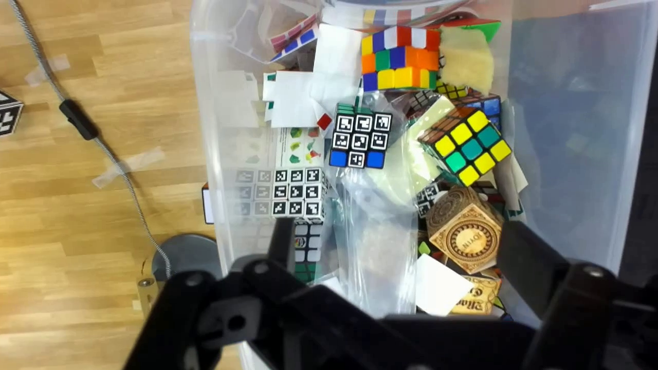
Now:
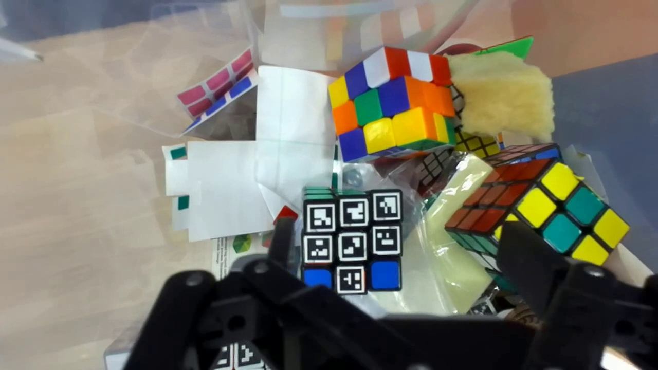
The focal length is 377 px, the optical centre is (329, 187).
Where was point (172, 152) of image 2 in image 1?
[268, 76]
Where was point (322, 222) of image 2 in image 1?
[345, 126]
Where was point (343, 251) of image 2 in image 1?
[354, 143]
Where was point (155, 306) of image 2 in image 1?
on the gripper
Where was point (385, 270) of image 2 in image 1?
[375, 156]
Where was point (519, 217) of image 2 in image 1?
[450, 138]
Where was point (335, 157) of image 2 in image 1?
[359, 86]
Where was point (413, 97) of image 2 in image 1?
[408, 60]
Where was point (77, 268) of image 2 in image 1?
[182, 133]
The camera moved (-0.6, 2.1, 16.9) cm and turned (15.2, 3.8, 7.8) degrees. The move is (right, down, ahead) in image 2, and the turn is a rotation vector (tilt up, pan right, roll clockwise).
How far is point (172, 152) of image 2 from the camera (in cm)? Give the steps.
Same point in image 1: (268, 76)
Lens distortion: small
Without the rotation = (268, 76) rotated by (-15.2, -3.8, -7.8) degrees = (237, 189)
Disparity in x = 237 - 172 = 65 px
Pixels from centre = 237 - 329 = -92 px
Depth = (focal length × move right - pixels from centre × move ahead) / disparity = (377 × (-0.6) - (-92) × 16.9) / 65 = (-226.2 - (-1554.8)) / 65 = 1328.6 / 65 = 20.4 cm
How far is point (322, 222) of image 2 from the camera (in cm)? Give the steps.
Same point in image 1: (345, 126)
Lens distortion: small
Without the rotation = (345, 126) rotated by (-15.2, -3.8, -7.8) degrees = (318, 227)
Disparity in y = 227 - 222 = 5 px, too small to triangulate
Estimated depth ≈ 20.0 cm
